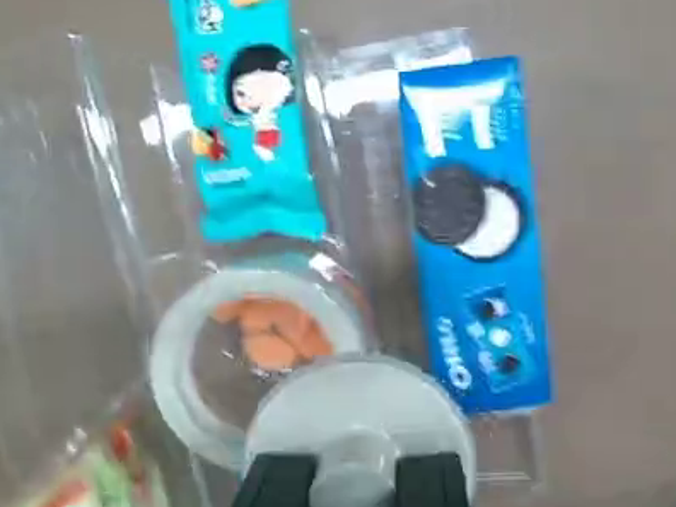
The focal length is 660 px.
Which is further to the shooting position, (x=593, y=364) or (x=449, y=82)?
(x=593, y=364)

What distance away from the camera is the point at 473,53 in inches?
15.53

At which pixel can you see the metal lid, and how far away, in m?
[362,412], 0.148 m

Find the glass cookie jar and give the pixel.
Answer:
(260, 349)

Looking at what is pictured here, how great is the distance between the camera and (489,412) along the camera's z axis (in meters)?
0.33

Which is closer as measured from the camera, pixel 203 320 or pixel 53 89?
pixel 203 320

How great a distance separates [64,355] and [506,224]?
0.943 feet

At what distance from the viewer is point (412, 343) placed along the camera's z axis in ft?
1.36

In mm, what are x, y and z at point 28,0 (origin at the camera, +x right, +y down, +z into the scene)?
(-178, -146, 404)

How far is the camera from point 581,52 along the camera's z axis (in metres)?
0.39

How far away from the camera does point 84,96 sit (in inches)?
16.10

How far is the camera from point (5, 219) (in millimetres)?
420

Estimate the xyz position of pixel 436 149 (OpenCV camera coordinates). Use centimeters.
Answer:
(4.8, -5.0, 31.9)

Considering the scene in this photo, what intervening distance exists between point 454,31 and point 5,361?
1.130ft

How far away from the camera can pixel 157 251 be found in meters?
0.42

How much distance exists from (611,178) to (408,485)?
1.067 feet

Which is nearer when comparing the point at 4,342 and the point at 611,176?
the point at 611,176

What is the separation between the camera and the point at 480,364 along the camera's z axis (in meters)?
0.33

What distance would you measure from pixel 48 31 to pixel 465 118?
0.25m
